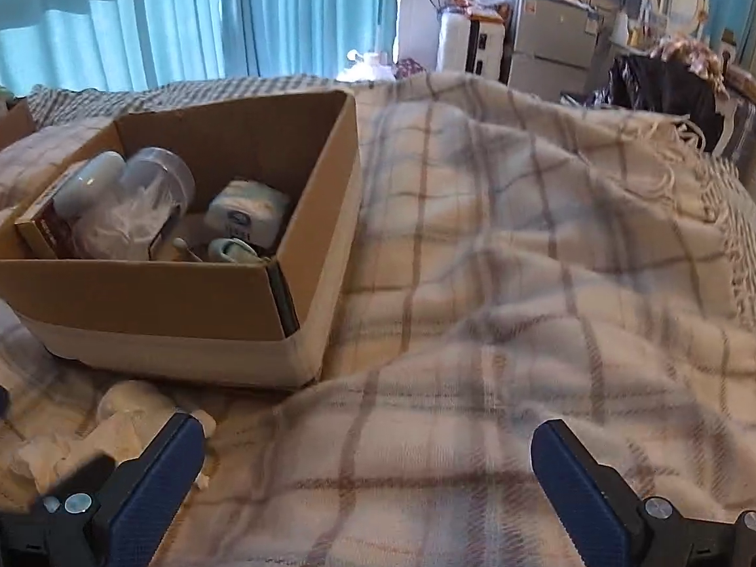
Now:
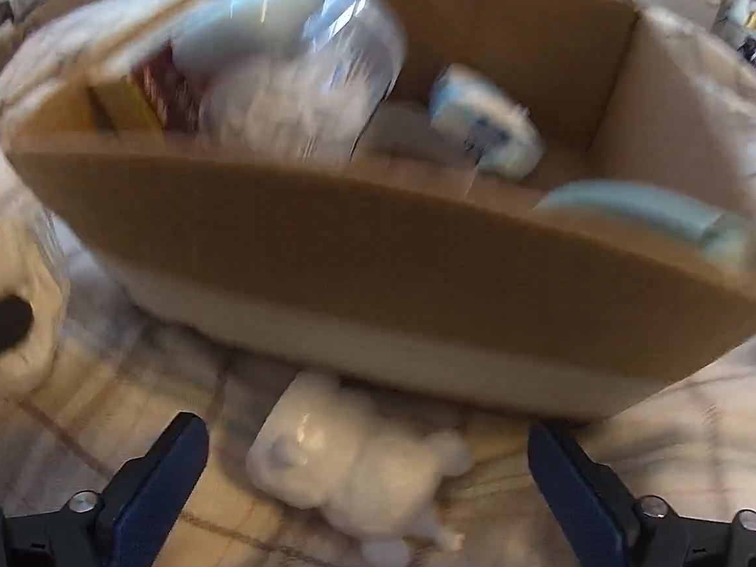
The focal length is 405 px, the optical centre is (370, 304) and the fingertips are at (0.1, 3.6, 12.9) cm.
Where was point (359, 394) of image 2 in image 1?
[164, 390]
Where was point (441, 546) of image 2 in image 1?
[199, 486]
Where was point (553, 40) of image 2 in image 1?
[296, 142]
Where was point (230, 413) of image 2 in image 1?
[100, 412]
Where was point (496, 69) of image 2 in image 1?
[267, 173]
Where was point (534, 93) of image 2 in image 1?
[291, 184]
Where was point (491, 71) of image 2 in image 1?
[262, 175]
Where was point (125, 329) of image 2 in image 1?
[47, 373]
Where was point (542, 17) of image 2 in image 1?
[285, 128]
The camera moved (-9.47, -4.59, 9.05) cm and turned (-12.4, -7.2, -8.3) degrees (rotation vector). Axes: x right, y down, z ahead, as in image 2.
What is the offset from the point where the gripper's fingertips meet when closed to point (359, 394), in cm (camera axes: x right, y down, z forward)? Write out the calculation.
Same point in image 1: (164, 390)
Lens distortion: too large to triangulate
Depth ≈ 13.8 cm
Right of the camera = (x - centre x) * depth / focal length = (359 - 370) * 13.8 / 405 = -0.4 cm
Down from the camera = (y - centre y) * depth / focal length = (394 - 304) * 13.8 / 405 = 3.1 cm
Offset = (right, down, depth) - fingertips = (-0.4, 3.1, 13.8) - (0.1, 3.6, 12.9) = (-0.5, -0.5, 0.9) cm
If I closed now, would that point be between the fingertips? maybe
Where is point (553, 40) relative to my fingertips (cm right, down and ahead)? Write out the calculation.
Same point in image 1: (296, 142)
Lens distortion: too large to triangulate
Depth ≈ 16.5 cm
Right of the camera ≈ 9.7 cm
Down from the camera ≈ -14.0 cm
Offset = (right, down, depth) - fingertips = (9.7, -14.0, 16.5) - (0.1, 3.6, 12.9) = (9.6, -17.6, 3.6) cm
If I closed now, would that point be between the fingertips? no
